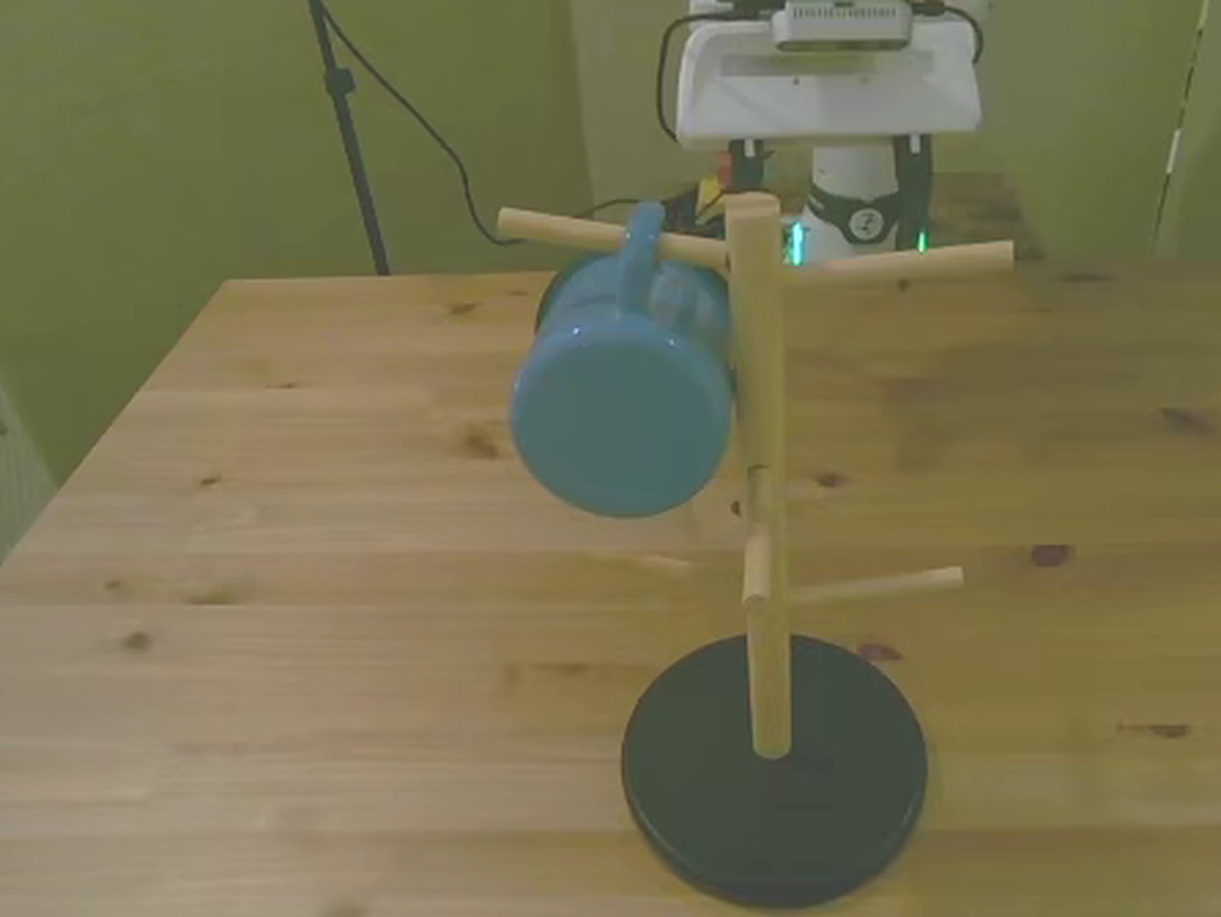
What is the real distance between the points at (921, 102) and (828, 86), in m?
0.061
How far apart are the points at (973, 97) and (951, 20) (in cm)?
5.3
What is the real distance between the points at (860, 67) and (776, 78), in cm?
5.6
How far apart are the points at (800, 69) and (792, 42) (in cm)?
1.9
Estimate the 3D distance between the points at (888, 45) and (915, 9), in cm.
4.0
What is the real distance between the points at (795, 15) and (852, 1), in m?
0.037
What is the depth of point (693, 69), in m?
0.681
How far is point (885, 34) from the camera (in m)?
0.698
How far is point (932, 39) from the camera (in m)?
0.700
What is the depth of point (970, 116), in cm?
69.7
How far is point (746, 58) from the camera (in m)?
0.691
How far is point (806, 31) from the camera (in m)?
0.686
